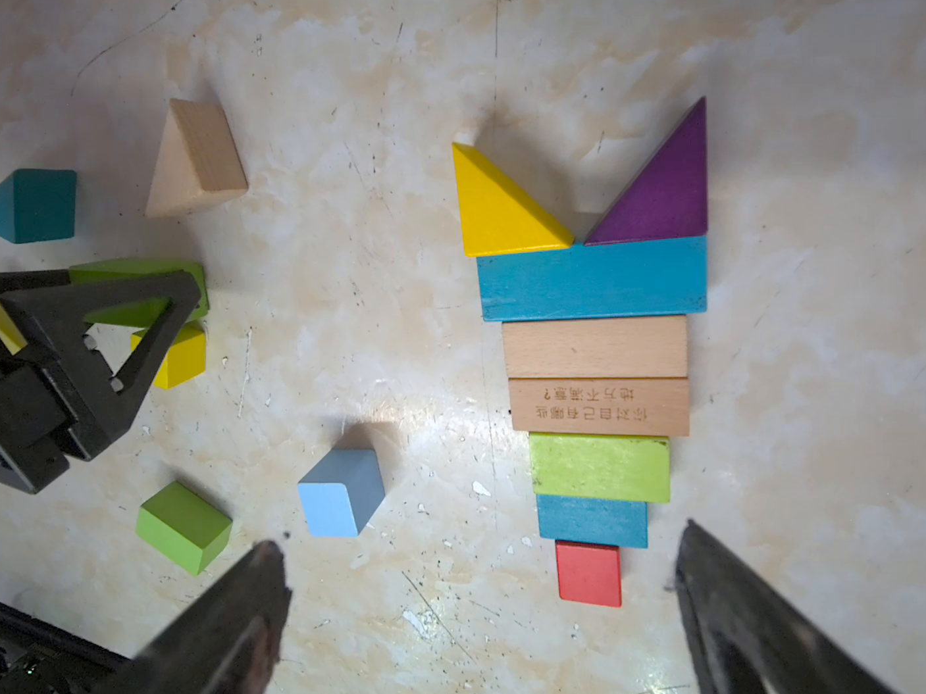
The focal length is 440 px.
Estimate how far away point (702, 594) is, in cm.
9.0
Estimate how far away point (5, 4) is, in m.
0.245
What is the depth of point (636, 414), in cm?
18.8
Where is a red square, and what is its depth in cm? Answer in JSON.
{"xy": [589, 571], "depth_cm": 21.3}
